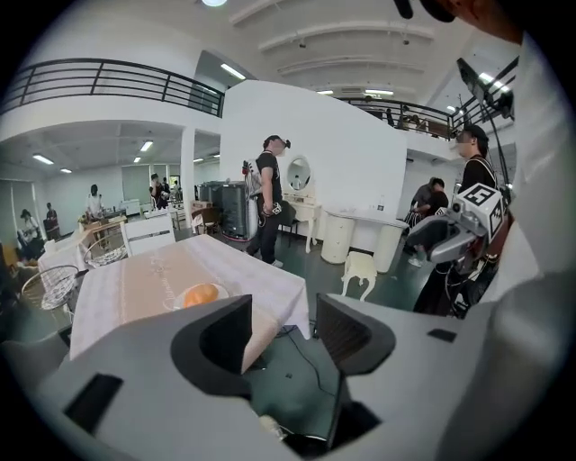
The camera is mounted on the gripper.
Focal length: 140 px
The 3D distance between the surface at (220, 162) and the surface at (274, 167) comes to 2.54 meters.
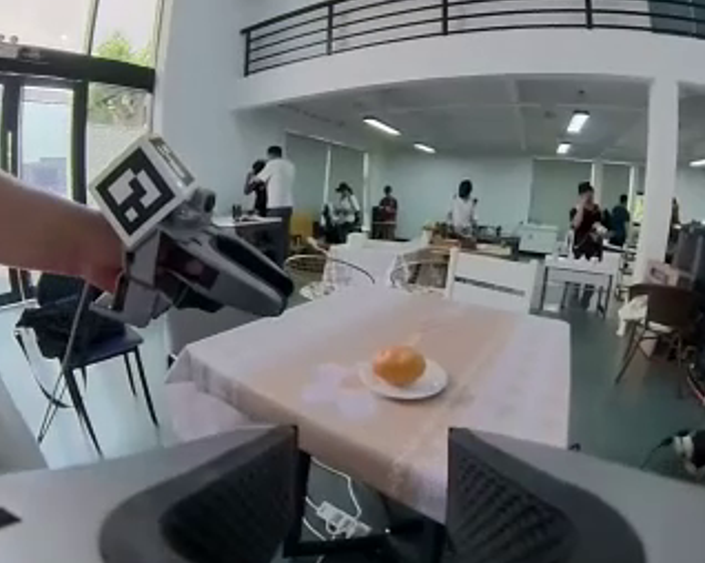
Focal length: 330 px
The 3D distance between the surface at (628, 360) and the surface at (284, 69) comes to 4.73 meters.
